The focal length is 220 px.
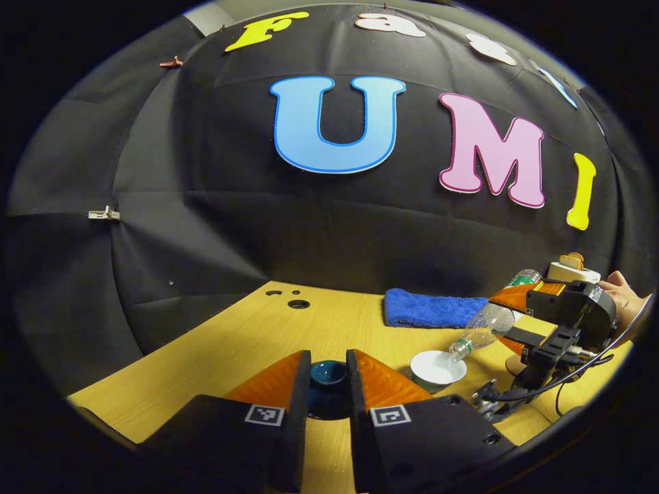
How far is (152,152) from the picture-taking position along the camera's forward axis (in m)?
0.41

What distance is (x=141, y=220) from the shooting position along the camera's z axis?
43.6 cm

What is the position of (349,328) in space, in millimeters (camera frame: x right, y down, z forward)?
(42, 187, 412)

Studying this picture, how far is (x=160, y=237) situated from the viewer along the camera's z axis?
0.48 m

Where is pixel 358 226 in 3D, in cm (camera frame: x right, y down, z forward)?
(6.9, -5.6, 51.5)

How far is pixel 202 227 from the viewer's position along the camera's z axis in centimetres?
55.7

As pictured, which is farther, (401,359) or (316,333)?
(316,333)

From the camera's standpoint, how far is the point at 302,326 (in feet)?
1.33

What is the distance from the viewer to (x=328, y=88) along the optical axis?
16.07 inches

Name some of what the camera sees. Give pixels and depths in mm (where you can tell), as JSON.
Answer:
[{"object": "dark teal teacup lid", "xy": [328, 377], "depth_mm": 112}, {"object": "tilted bottle", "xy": [483, 328]}, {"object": "folded blue towel", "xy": [433, 309], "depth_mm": 464}, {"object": "wooden table", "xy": [227, 350], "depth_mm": 278}]

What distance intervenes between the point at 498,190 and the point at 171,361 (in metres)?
0.75

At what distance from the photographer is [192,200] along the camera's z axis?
532mm

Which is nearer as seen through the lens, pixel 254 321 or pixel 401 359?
pixel 401 359

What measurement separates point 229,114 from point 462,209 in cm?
66.5

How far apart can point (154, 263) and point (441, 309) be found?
30.35 inches

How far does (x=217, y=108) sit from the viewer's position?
45.0 cm

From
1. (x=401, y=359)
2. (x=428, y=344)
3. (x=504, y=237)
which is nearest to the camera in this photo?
(x=401, y=359)

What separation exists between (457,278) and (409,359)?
320 mm
